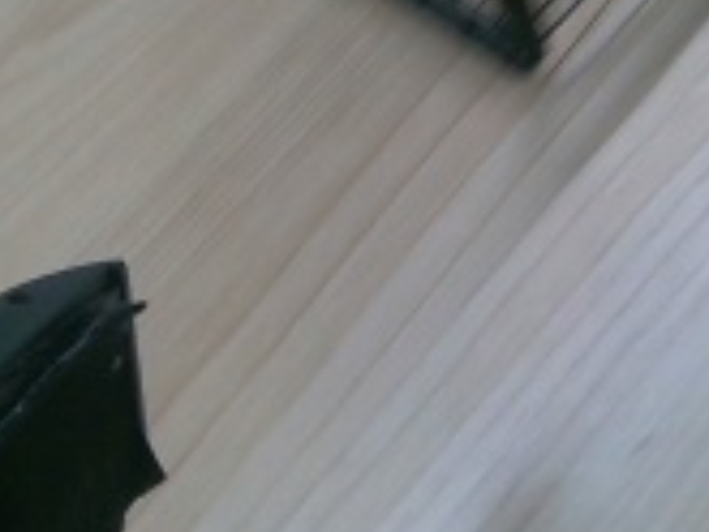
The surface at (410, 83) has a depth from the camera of twenty-one centimetres.
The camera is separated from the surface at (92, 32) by twenty-five centimetres.
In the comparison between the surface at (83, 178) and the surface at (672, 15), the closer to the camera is the surface at (672, 15).
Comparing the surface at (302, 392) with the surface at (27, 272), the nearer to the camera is the surface at (302, 392).
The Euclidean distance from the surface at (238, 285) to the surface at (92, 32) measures nine centimetres.
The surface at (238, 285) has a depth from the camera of twenty-one centimetres.
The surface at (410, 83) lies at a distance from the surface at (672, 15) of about six centimetres.
